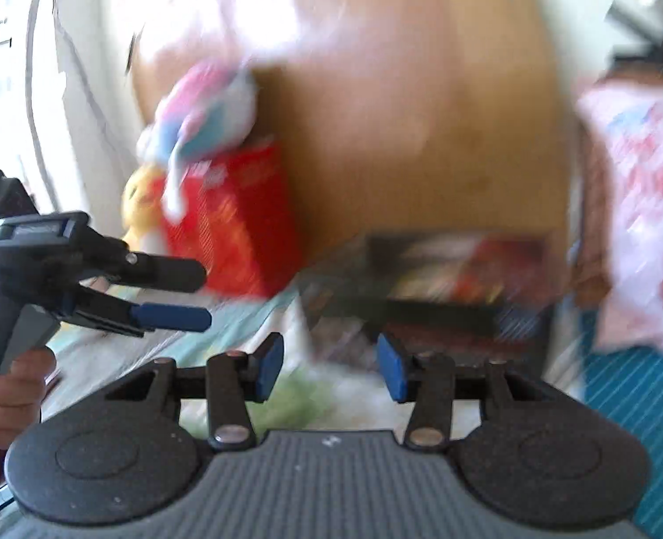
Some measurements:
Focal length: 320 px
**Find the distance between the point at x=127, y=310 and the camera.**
It's about 20.1 cm away.

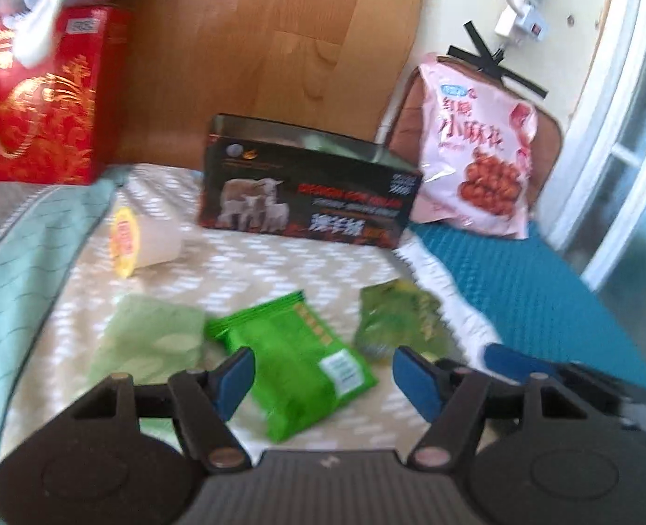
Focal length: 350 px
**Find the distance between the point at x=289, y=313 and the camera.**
It's about 20.3 cm away.

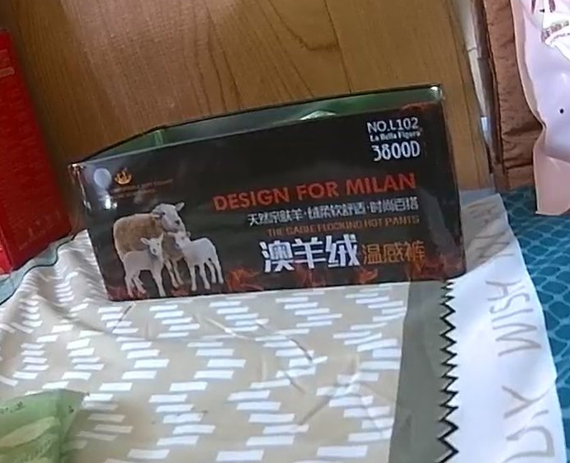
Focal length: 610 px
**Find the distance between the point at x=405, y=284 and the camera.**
It's about 29.6 cm away.

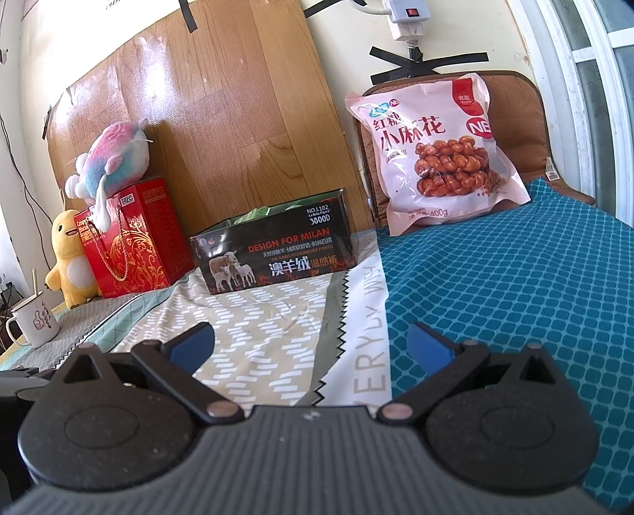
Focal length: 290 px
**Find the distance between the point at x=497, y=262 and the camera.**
It's about 23.4 cm away.

